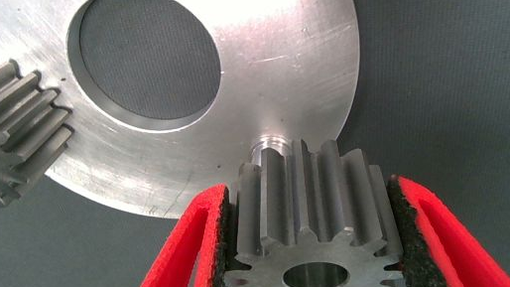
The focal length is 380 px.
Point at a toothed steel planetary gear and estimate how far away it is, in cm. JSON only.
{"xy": [10, 132], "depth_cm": 10.6}
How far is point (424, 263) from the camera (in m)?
0.07
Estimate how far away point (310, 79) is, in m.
0.12
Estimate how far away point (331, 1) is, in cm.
10.7
